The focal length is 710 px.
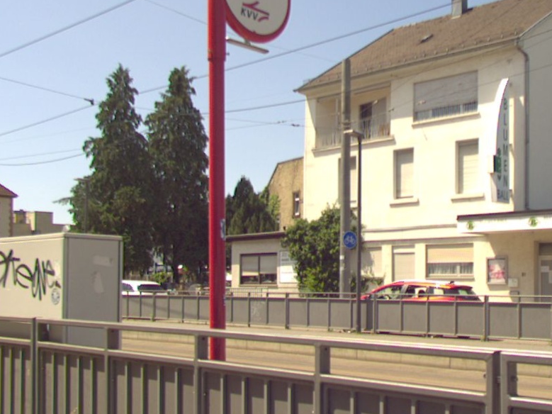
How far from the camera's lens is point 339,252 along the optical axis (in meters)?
30.6

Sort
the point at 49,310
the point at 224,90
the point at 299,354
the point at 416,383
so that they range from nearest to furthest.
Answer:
the point at 224,90
the point at 49,310
the point at 416,383
the point at 299,354

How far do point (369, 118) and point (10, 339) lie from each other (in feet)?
103

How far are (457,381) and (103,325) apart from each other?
8.16 metres

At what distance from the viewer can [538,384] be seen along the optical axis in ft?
32.6

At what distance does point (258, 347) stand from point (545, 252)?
1436 cm

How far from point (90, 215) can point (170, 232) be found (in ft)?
19.5

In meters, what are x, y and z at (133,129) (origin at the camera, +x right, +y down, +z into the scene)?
(-9.85, -5.20, 50.84)

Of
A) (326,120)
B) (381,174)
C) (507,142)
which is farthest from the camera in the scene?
(326,120)

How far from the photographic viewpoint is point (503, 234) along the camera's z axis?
83.4 ft

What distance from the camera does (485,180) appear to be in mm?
26399

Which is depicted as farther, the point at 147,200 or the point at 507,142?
the point at 147,200

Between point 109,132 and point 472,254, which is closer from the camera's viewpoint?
point 472,254

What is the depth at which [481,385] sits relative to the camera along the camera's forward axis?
9806 millimetres

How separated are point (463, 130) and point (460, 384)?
18592 mm

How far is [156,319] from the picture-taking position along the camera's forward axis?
313 cm

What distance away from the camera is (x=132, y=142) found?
50.4 m

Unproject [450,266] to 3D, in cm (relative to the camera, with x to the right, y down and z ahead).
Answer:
(688, 227, 2738)

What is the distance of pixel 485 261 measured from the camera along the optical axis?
26.0 m

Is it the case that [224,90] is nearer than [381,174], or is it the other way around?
[224,90]

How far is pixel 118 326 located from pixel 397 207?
25.8m

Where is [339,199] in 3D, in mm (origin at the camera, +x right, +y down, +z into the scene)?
(2840, -323, 31486)

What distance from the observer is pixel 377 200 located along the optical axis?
1175 inches
